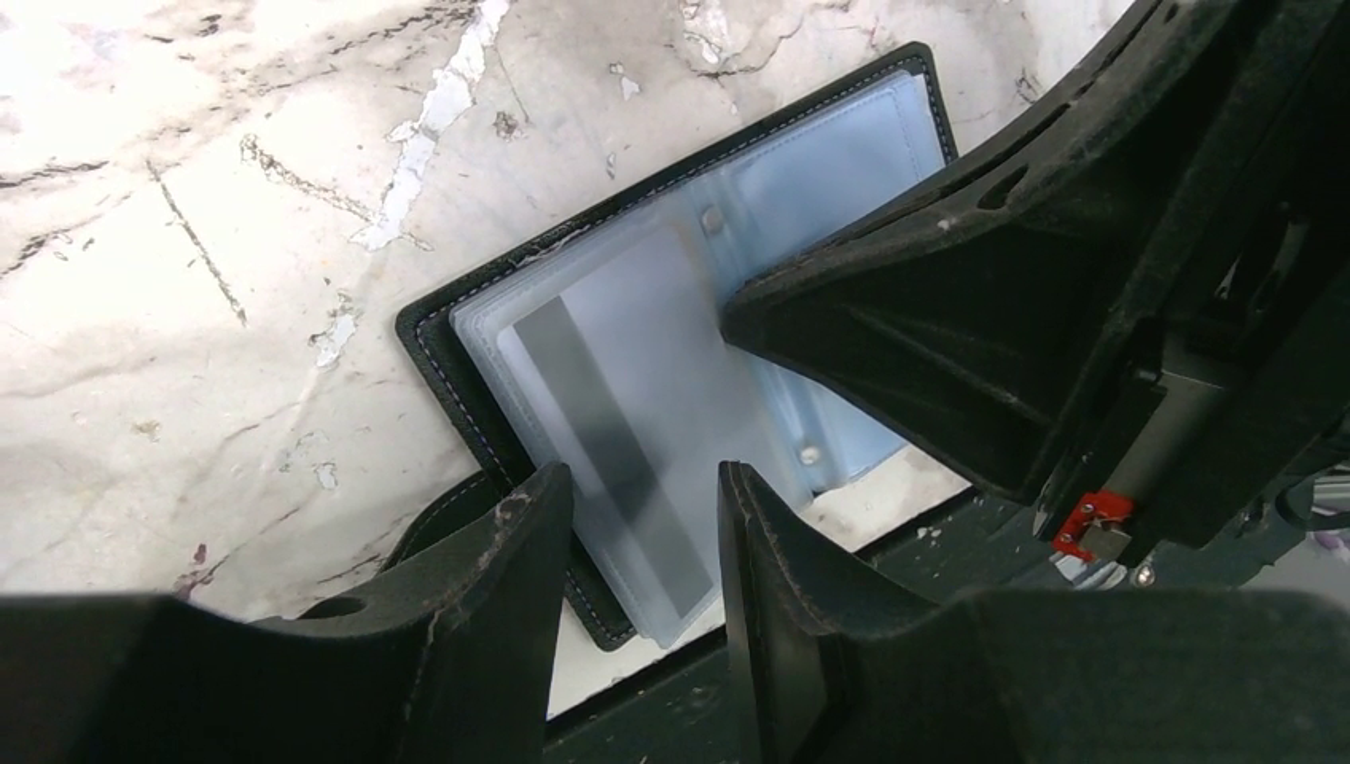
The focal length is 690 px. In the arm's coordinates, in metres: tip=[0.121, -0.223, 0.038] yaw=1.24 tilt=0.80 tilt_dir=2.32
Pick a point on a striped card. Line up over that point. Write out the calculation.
Striped card: pixel (605, 416)
Spot straight below the gripper: (625, 461)
Gap right in the image ≈ -0.005 m
Gap up in the image ≈ 0.011 m
Image right, in the arm's axes = (cos(yaw), sin(yaw)) = (cos(1.24), sin(1.24)) = (0.325, 0.946)
Image up, in the arm's axes = (-sin(yaw), cos(yaw)) = (-0.946, 0.325)
Move = gap right · image right + gap up · image up = -0.005 · (0.325, 0.946) + 0.011 · (-0.946, 0.325) = (-0.012, -0.001) m
New position = tip + move = (0.121, -0.223) + (-0.012, -0.001) = (0.109, -0.224) m
Length of the move = √((-0.012)² + (-0.001)²) = 0.012 m
Already lined up (within 0.02 m)? 0.012 < 0.02, so yes
